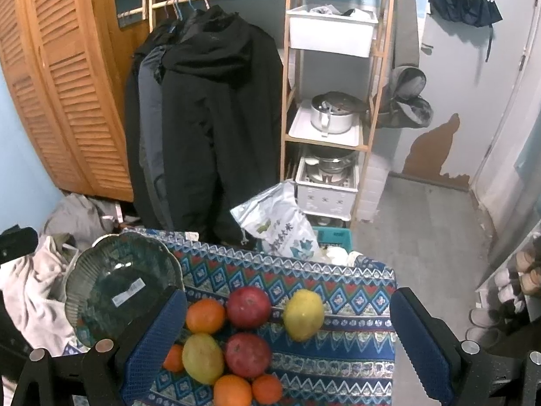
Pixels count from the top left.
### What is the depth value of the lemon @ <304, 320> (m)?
0.38 m.

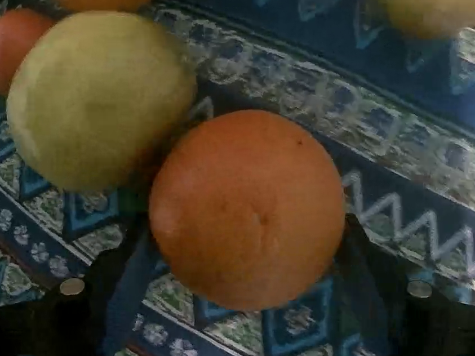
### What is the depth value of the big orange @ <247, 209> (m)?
0.09 m.

